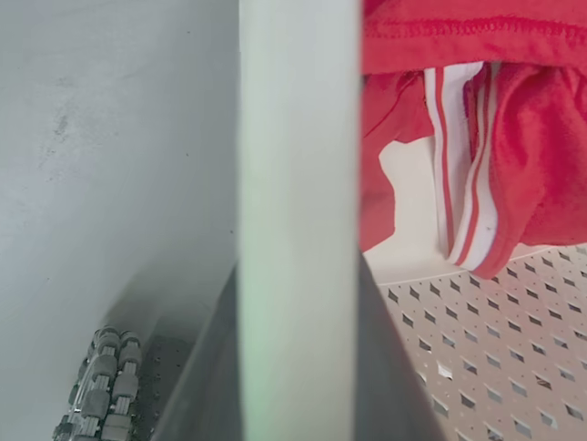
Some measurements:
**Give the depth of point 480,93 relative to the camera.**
Its depth is about 198 millimetres.

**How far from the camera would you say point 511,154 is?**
The camera is 202 millimetres from point 511,154.

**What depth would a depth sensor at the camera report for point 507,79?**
Looks like 186 millimetres.

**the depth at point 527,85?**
It's roughly 189 millimetres from the lens.

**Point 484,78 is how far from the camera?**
Around 195 millimetres.

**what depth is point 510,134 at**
It's roughly 198 millimetres from the lens.

